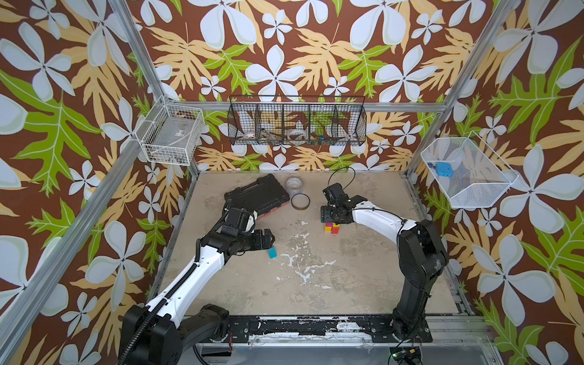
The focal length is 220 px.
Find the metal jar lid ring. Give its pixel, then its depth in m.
(298, 199), 1.105 m
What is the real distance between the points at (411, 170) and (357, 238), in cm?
55.3
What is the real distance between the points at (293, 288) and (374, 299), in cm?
30.1
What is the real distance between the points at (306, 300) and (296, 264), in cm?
14.1
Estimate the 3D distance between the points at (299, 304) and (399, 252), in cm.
45.3
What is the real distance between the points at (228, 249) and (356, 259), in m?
0.577
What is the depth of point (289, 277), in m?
0.872
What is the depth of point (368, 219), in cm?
62.6
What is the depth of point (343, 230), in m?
1.002
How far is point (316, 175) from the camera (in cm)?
122.5
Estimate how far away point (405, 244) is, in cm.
49.4
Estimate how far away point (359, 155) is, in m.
1.189
